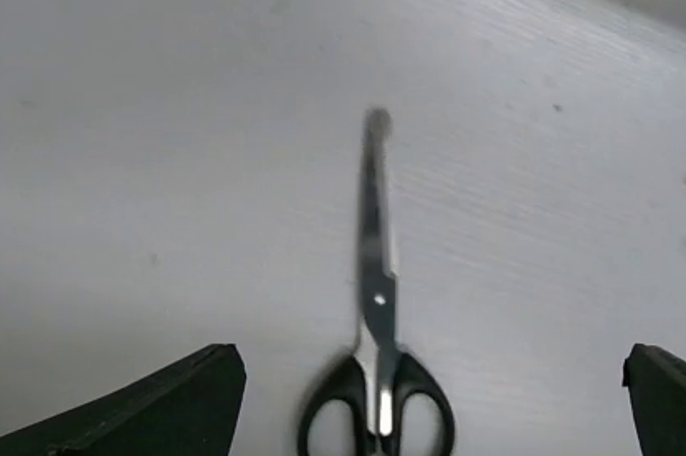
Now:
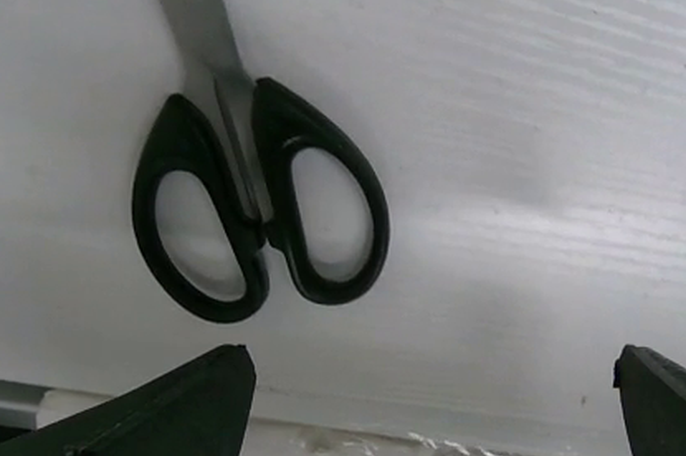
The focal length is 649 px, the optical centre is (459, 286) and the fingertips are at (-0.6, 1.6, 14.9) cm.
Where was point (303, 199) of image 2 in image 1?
[405, 421]
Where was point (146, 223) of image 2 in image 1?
[307, 436]
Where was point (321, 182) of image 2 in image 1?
[419, 411]
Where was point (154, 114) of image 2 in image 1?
[330, 367]
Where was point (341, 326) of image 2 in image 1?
out of view
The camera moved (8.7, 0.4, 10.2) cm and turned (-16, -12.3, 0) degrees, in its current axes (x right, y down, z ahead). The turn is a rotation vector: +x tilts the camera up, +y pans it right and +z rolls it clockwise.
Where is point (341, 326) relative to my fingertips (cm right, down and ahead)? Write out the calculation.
Match in image 1: out of view, so can't triangulate
Depth ≈ 19.4 cm
Right of the camera = (x − centre x) × depth ÷ focal length = (341 − 459) × 19.4 ÷ 649 = -3.5 cm
Down from the camera = (y − centre y) × depth ÷ focal length = (326 − 286) × 19.4 ÷ 649 = 1.2 cm
Offset = (right, down, depth) − fingertips = (-3.5, 1.2, 19.4) − (-0.6, 1.6, 14.9) = (-2.9, -0.4, 4.5) cm
Would the fingertips close on that exact spot? no
